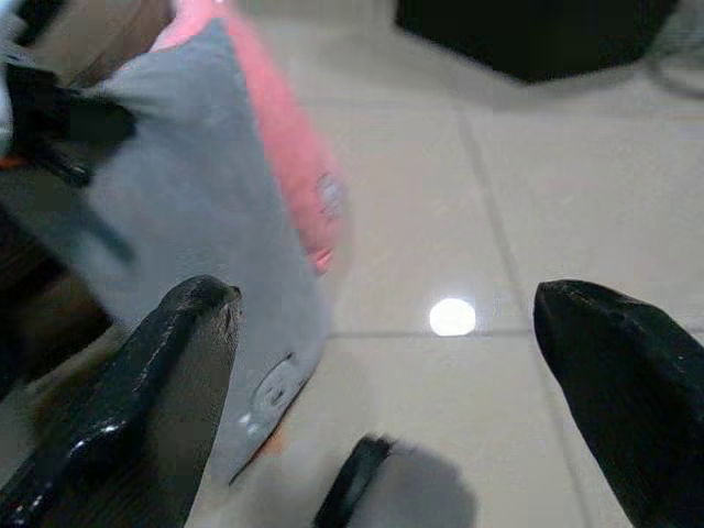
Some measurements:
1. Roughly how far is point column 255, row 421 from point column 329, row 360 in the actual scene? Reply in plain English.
Measured point to point, point column 255, row 421 and point column 329, row 360 are 13.7 cm apart.
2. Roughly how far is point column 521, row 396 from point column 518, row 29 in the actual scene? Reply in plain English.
Measured point to point, point column 521, row 396 and point column 518, row 29 are 75.9 cm apart.
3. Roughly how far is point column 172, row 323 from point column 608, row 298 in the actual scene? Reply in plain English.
Measured point to point, point column 172, row 323 and point column 608, row 298 are 7.7 cm apart.
